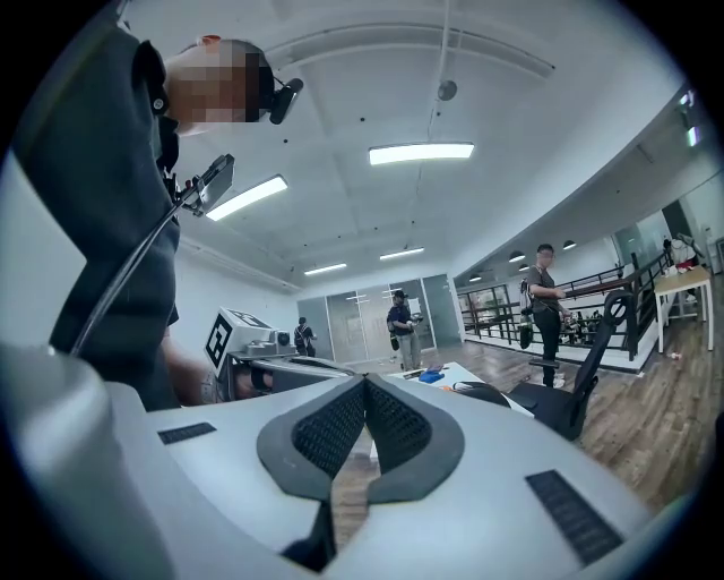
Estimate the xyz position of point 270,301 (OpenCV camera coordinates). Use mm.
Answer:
(-2735, 371, 4602)

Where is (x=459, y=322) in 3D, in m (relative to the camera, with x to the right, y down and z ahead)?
(2.865, 0.998, 4.715)

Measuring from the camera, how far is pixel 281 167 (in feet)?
7.024

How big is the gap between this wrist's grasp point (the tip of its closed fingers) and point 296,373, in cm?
7.6

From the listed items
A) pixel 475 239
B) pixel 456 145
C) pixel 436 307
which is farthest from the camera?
pixel 436 307

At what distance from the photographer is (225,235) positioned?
3117mm

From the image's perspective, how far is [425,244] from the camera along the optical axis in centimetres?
516.9

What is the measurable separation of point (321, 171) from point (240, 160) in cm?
126.5

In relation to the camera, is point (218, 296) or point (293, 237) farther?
point (293, 237)

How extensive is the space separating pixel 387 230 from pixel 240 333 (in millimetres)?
4804

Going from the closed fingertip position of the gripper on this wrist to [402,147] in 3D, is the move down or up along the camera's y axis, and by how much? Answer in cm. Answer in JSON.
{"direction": "up", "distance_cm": 145.4}

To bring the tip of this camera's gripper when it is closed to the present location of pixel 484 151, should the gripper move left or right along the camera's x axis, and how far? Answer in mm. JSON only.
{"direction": "right", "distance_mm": 1999}

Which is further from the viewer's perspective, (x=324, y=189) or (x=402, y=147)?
(x=324, y=189)

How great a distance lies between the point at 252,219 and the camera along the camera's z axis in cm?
311.9

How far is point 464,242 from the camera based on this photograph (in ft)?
13.653

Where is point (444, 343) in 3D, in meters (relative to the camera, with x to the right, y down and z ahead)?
(2.377, 1.640, 4.731)

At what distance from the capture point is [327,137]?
1.848m

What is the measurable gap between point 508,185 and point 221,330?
3781 mm

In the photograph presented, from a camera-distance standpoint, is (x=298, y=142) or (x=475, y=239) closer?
(x=298, y=142)

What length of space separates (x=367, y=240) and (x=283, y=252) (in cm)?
253.1

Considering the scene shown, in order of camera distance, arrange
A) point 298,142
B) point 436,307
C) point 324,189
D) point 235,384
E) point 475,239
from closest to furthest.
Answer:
point 235,384 → point 298,142 → point 324,189 → point 475,239 → point 436,307

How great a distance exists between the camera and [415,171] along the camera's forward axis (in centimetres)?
263.9

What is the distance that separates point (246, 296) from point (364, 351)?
3712mm

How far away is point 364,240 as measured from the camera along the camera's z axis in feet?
16.293

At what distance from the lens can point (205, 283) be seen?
268.5 cm

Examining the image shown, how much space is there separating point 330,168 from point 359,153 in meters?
0.512

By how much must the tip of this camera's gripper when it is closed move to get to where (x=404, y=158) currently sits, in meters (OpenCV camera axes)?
(0.421, -1.425, 1.400)
